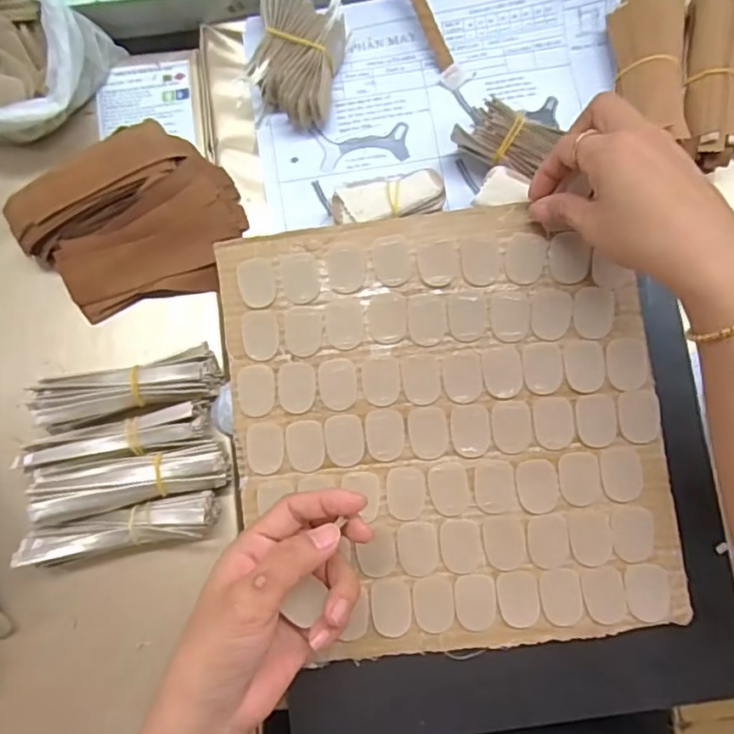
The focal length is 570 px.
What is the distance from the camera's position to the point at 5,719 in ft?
1.251

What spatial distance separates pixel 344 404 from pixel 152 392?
0.135 metres

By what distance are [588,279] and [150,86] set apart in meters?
0.365

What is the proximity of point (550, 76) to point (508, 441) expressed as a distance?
0.959ft

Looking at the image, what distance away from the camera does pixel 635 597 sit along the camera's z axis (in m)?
0.359

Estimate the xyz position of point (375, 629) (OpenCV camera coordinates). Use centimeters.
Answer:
(0.5, 17.0, 36.4)

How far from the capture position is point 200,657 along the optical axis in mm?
260

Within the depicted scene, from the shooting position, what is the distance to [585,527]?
1.203ft

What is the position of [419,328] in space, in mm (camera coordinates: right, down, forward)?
(35, -26, 388)

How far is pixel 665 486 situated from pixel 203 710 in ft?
0.992

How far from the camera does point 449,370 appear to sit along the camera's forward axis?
1.260ft

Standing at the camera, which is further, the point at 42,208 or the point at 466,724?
the point at 42,208

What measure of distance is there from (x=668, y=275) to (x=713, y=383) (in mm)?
62

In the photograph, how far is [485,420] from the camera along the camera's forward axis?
1.244 ft

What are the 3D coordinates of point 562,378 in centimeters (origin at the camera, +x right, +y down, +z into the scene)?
(13.0, 0.8, 38.0)

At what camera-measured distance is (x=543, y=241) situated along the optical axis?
390 millimetres

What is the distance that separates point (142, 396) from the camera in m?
0.392

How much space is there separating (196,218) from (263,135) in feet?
0.306

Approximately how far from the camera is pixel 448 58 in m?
0.450

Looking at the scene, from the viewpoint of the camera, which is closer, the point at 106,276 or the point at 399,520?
the point at 399,520
